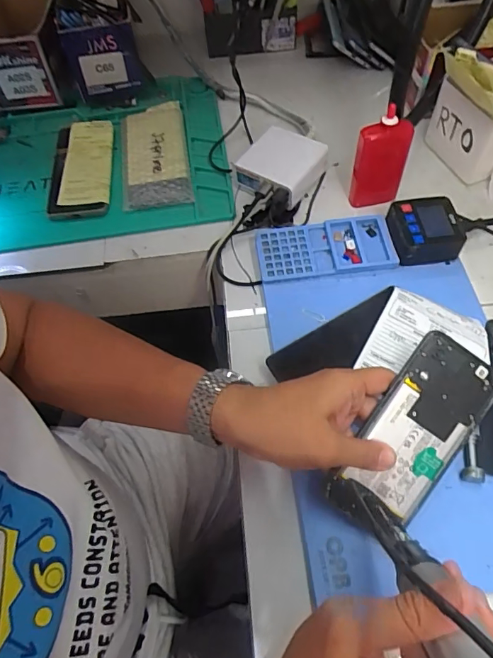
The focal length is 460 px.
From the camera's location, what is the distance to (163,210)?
58.0 cm

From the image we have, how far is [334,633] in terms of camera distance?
23.2 centimetres

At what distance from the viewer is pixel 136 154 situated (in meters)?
0.614

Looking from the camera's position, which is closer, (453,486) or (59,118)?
(453,486)

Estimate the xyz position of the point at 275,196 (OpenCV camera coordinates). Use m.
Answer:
(0.033, -0.154, 0.543)

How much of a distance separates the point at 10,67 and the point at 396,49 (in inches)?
21.38

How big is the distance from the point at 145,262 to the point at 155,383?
8.71 inches

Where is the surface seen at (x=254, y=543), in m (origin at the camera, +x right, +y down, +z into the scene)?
(0.007, 0.183, 0.397)

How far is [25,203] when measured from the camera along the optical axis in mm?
614

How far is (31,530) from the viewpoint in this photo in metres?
0.349

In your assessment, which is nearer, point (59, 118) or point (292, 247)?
point (292, 247)

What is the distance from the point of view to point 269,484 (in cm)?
41.7

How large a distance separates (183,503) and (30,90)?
62.0cm

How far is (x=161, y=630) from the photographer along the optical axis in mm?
510

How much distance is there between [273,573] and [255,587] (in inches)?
0.69

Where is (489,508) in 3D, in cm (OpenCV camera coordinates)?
(20.3, 15.0, 38.7)

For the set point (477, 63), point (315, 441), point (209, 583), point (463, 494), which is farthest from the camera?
point (209, 583)

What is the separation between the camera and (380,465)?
361 mm

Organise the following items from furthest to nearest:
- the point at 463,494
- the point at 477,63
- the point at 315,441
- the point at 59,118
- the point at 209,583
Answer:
the point at 209,583 > the point at 59,118 > the point at 477,63 > the point at 463,494 > the point at 315,441

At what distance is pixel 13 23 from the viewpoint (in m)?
0.779

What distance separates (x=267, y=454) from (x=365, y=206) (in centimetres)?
35.4

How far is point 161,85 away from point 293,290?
0.421 meters
